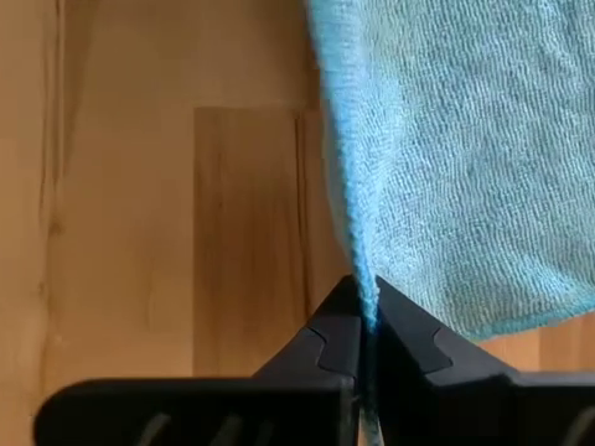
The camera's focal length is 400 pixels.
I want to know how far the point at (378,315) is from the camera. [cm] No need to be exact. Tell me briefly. From the viewpoint of this photo, the point at (378,315) is 8 centimetres away.
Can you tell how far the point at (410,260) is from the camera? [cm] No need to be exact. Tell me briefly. Measured from the camera, the point at (410,260) is 14 centimetres away.
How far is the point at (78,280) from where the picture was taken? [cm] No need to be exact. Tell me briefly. Relative to the camera, the point at (78,280) sits at a depth of 14 centimetres.
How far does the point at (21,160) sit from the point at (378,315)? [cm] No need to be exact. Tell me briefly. Taking depth into account, the point at (378,315) and the point at (21,160) are 13 centimetres apart.
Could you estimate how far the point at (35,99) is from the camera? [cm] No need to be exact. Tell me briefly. The point at (35,99) has a depth from the camera of 15 centimetres.
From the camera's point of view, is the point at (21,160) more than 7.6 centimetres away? yes
